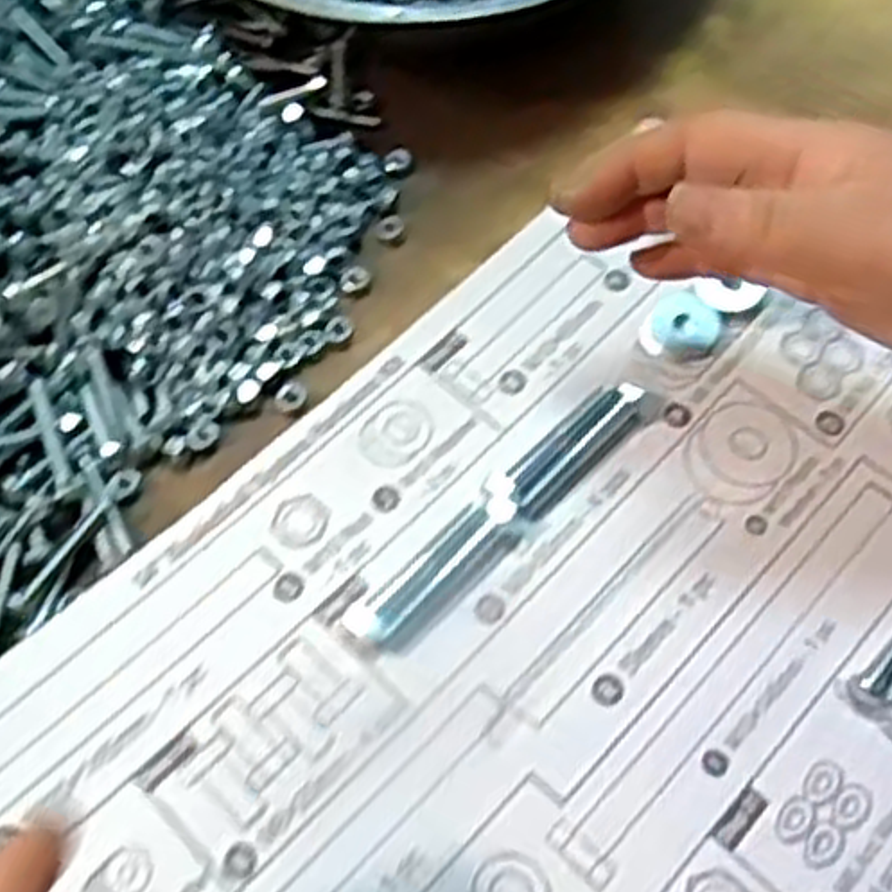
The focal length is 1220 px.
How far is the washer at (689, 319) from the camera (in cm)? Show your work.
Endpoints: (646, 323), (724, 323)
True span ≈ 2.7 cm
Span in the image = 724 - 646 = 78 px
Distance from the camera = focal length · true span / span in the image = 1220 · 2.7 / 78 = 42.2 cm
